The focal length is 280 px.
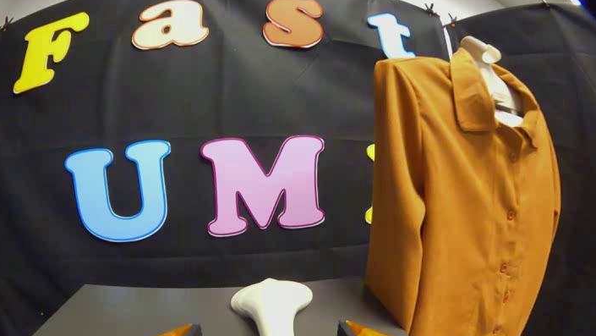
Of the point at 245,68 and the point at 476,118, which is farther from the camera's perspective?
the point at 245,68

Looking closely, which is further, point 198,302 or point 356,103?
point 356,103

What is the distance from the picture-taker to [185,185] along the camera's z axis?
74.3 cm

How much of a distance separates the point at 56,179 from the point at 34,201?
126 millimetres

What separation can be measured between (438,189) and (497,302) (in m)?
0.275

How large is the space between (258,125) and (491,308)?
76.9 centimetres

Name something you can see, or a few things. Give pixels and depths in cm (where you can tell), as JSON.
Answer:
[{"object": "grey table", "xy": [130, 319], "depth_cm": 29.1}, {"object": "orange-brown button shirt", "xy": [468, 209], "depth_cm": 31.6}, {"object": "white mannequin form", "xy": [489, 69]}]

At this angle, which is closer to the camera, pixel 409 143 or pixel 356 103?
pixel 409 143

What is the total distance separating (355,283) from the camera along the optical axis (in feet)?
1.407

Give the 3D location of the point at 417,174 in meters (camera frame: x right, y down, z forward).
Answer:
(0.146, 0.005, 0.315)

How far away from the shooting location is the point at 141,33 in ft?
2.204

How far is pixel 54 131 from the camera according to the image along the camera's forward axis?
591 mm

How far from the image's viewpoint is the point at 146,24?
0.674 metres

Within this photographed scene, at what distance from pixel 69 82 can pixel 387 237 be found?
0.948 meters

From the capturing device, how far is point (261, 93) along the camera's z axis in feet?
2.660

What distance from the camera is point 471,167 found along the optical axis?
1.059 feet

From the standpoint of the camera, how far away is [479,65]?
365 mm

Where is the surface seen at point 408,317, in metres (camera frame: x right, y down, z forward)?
(0.149, 0.210, 0.287)
